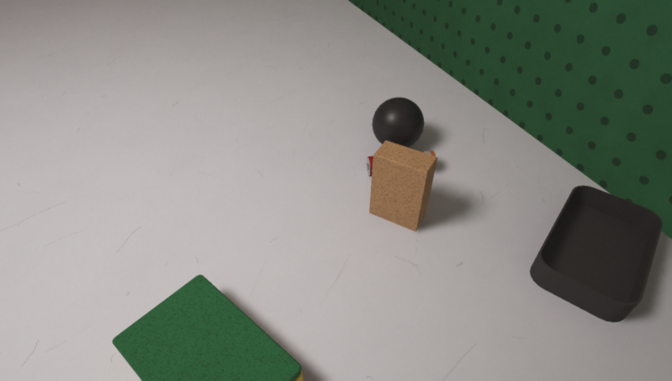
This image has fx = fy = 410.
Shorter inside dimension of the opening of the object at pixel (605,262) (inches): 2.7
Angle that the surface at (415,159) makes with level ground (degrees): 0
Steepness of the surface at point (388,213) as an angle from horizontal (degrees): 90
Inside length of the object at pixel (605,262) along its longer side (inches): 4.6
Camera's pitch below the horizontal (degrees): 43
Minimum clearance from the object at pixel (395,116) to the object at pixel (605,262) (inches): 6.0
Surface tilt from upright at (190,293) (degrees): 90
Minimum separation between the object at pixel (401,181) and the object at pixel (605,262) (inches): 3.9
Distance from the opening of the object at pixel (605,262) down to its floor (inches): 0.9
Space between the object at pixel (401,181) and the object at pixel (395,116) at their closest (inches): 2.5
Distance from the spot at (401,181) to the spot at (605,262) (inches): 7.3
